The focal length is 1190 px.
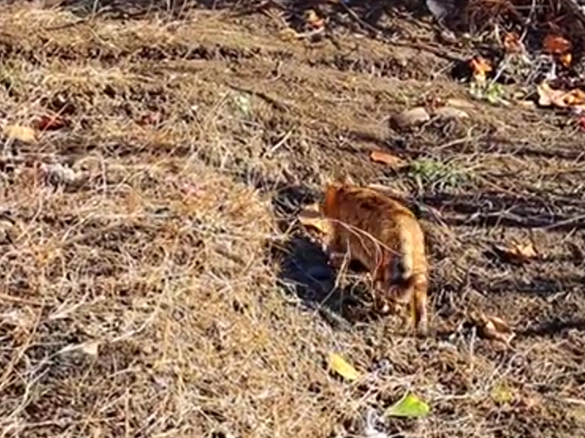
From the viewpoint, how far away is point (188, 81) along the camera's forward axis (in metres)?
4.00

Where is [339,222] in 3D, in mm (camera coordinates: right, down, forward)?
(127, 10, 3252)

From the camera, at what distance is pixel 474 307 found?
10.4ft

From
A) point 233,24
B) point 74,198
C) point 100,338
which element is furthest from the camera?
point 233,24

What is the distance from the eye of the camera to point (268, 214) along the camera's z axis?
3398mm

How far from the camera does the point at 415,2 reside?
15.1ft

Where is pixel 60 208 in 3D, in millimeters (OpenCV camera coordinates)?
(-608, -28, 3147)

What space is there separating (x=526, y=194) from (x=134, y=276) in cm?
130

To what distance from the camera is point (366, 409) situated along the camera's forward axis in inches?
112

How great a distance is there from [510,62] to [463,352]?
5.17ft

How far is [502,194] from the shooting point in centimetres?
358

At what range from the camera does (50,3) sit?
15.2ft

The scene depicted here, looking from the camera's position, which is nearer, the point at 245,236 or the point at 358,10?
the point at 245,236

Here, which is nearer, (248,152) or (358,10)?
(248,152)

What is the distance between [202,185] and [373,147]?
66cm

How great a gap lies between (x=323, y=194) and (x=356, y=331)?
60 cm

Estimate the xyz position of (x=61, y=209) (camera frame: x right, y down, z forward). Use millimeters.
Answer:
(-605, -24, 3141)

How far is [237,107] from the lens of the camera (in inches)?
153

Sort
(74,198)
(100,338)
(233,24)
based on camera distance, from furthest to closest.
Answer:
(233,24) → (74,198) → (100,338)

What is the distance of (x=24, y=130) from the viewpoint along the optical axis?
143 inches

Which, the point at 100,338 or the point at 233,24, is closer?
the point at 100,338

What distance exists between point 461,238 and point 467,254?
0.23 ft

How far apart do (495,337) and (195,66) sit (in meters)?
1.59
